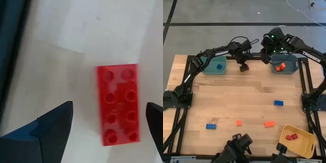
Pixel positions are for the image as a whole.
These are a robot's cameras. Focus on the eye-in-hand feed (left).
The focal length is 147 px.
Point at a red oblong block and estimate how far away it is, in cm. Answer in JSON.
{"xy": [118, 104], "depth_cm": 11.5}
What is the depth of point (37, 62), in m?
0.12
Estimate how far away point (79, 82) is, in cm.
12.8
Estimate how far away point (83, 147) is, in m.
0.13
